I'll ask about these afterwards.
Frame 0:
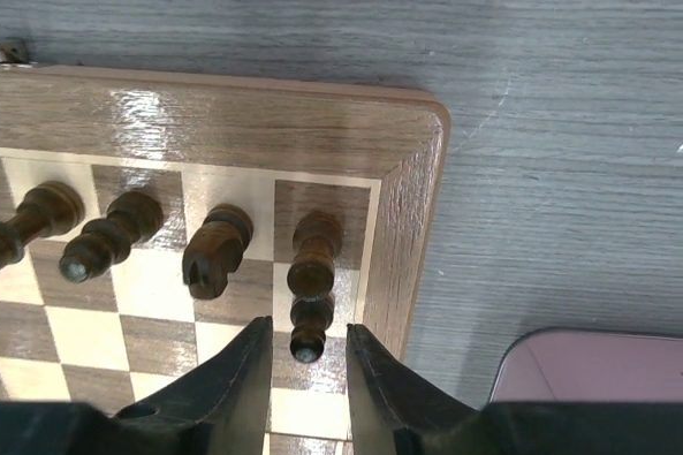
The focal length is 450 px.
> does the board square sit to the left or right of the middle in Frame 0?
left
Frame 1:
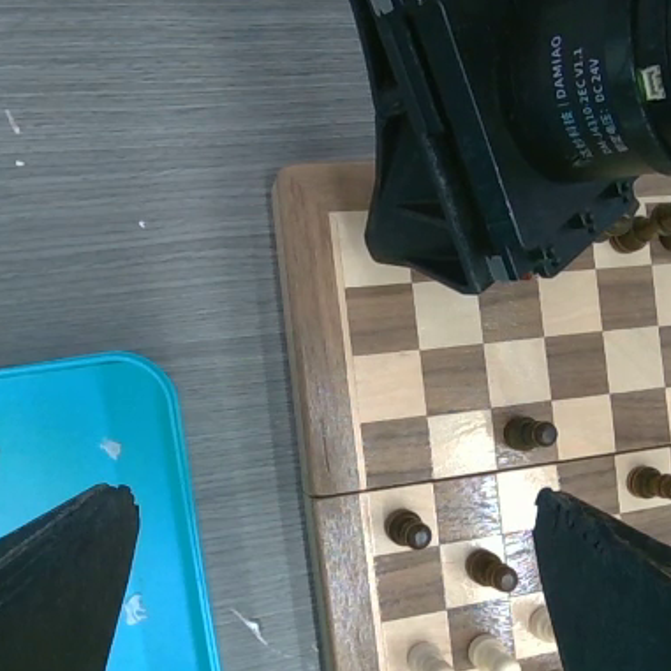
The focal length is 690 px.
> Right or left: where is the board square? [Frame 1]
right
